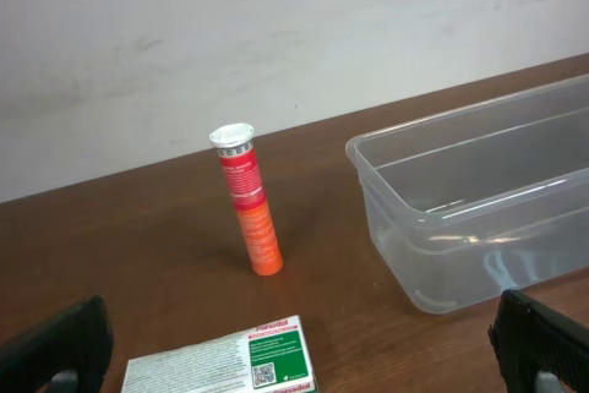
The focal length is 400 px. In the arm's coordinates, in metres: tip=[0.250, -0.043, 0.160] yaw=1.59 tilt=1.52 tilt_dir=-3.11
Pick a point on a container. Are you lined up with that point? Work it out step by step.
Container: at (478, 225)
Going straight down, the gripper lands: below the picture
Offset right in the picture ≈ 0.092 m
Offset up in the picture ≈ 0.128 m
Picture right, in the arm's axes = (cos(yaw), sin(yaw)) = (cos(1.59), sin(1.59)) = (-0.019, 1.000)
Picture up, in the arm's axes = (-sin(yaw), cos(yaw)) = (-1.000, -0.019)
Move = offset right × picture right + offset up × picture up = 0.092 × (-0.019, 1.000) + 0.128 × (-1.000, -0.019) = (-0.130, 0.090) m
Target = tip + move = (0.250, -0.043) + (-0.130, 0.090) = (0.120, 0.047) m
Length of the move = √((-0.130)² + 0.090²) = 0.158 m
Lined up (within 0.02 m)? 0.158 ≥ 0.02, so no
